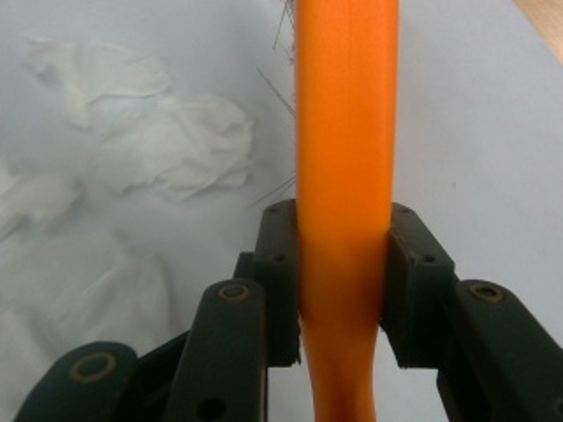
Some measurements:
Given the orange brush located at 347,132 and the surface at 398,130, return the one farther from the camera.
The surface at 398,130
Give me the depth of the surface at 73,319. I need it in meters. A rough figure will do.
About 0.17 m
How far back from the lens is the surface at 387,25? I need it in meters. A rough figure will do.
About 0.08 m
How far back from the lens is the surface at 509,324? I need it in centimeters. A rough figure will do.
About 6 cm
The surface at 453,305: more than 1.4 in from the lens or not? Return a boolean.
True
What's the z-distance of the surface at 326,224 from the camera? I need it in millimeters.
About 87 mm
